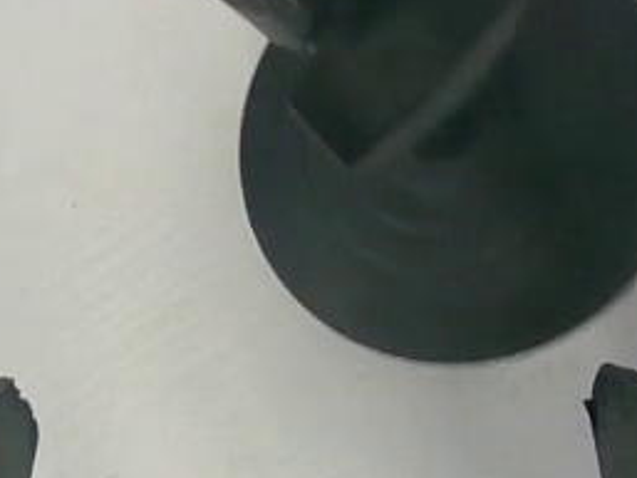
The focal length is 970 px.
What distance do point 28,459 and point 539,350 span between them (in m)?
0.135

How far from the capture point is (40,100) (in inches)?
11.50

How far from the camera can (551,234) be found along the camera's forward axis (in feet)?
0.764

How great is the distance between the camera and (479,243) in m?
0.237

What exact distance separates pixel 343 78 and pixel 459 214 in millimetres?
137

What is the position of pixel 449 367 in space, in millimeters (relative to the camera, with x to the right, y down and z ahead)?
(33, 33, 245)

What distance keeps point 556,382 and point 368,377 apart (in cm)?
4.8

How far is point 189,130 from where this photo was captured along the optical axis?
27.6cm

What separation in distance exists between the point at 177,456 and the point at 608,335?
120mm

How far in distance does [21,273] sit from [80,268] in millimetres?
20

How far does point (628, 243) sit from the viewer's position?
229 mm

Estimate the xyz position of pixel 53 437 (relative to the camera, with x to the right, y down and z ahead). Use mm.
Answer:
(-77, 58, 278)

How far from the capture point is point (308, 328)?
258mm

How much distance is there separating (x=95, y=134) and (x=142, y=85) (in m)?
0.020

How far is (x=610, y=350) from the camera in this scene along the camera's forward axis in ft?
0.768

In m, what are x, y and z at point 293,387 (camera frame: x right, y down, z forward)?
(-0.007, 0.040, 0.258)

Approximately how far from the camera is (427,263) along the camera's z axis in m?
0.240

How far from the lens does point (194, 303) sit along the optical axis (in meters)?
0.269
